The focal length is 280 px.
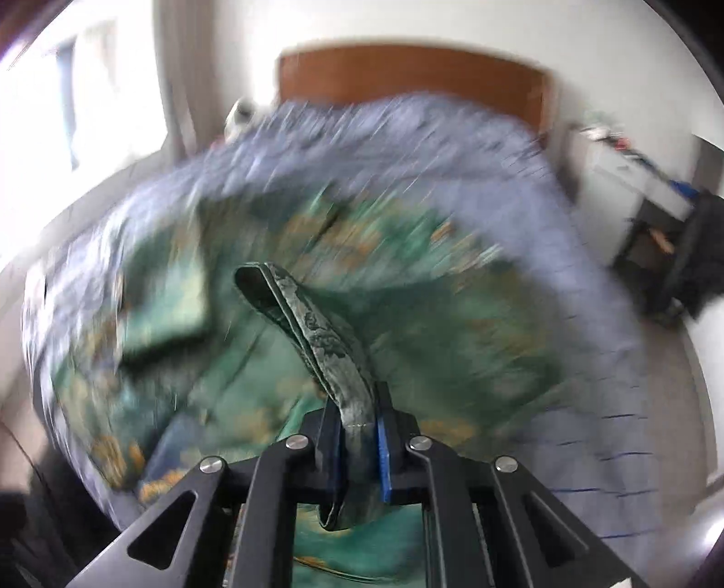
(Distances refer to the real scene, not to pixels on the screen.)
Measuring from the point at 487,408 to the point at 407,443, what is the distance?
0.767 feet

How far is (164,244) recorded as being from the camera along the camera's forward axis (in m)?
0.398

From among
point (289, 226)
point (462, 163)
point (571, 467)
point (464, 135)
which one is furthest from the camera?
point (464, 135)

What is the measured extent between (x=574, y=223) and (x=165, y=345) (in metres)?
1.029

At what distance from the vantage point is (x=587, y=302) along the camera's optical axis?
0.371 m

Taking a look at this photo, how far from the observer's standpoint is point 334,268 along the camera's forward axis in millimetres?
415

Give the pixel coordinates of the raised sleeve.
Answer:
[316, 335]

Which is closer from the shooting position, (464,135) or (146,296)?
(146,296)

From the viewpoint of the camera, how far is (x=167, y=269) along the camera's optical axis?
14.44 inches

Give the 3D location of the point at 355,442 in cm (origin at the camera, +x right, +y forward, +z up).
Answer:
(-0.2, 7.9, -4.6)

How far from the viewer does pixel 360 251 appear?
0.445m

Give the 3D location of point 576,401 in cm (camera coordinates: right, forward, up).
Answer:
(26.4, 25.4, -12.5)

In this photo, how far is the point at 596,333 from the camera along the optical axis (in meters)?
0.326

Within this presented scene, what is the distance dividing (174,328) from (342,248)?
0.282m

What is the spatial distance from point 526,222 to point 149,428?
2.632 feet

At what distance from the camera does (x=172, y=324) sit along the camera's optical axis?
0.959ft

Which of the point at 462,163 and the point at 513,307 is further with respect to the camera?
the point at 462,163

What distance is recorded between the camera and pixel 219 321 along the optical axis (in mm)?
335
